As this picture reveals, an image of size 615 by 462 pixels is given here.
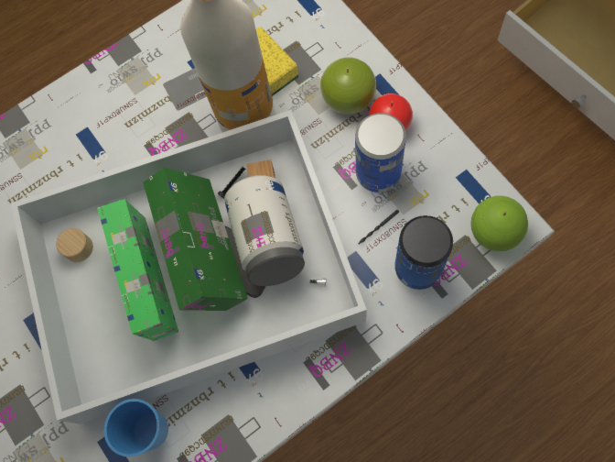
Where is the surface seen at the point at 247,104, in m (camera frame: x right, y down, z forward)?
(-0.080, -0.169, 0.936)

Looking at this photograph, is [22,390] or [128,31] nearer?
[22,390]

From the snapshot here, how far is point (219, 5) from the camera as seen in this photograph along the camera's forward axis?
0.782 meters

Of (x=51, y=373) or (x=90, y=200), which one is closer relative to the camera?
(x=51, y=373)

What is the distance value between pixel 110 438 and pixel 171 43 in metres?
0.604

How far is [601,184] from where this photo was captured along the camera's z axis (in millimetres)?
1669

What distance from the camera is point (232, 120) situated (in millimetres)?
971

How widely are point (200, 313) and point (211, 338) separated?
0.038 metres

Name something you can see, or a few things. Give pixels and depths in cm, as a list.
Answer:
- jar [264,230]: 88.6 cm
- box [137,271]: 88.0 cm
- can [379,152]: 88.6 cm

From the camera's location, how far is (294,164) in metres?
1.019

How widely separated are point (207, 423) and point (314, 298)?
216 mm

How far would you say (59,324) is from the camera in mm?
953

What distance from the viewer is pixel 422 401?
153.7cm

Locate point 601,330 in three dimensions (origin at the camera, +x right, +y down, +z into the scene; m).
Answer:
(0.668, 0.226, 1.558)

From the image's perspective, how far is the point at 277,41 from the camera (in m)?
1.092

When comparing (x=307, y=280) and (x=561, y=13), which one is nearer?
(x=307, y=280)

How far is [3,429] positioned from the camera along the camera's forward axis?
0.930 m

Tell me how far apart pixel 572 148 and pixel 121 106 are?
1134mm
